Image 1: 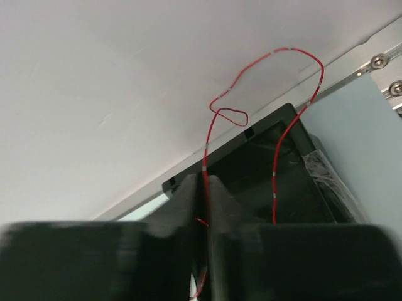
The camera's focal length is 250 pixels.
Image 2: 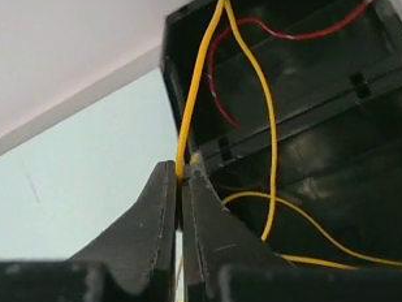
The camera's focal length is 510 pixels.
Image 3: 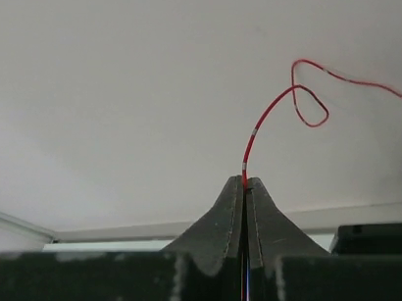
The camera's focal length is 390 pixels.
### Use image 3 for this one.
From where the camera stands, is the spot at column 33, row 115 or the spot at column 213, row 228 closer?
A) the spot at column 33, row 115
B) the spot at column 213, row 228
B

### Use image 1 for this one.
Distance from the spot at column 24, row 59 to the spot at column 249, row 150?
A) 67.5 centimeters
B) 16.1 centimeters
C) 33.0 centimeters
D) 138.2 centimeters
B

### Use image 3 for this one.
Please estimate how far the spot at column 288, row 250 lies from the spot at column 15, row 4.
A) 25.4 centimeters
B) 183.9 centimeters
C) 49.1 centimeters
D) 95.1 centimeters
A

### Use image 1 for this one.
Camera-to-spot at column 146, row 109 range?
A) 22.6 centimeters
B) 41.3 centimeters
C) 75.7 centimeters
A

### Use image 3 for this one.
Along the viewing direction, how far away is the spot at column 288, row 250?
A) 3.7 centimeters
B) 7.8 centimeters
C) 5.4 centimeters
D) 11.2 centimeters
B

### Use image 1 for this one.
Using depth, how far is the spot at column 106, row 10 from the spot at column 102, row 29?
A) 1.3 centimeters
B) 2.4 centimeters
A

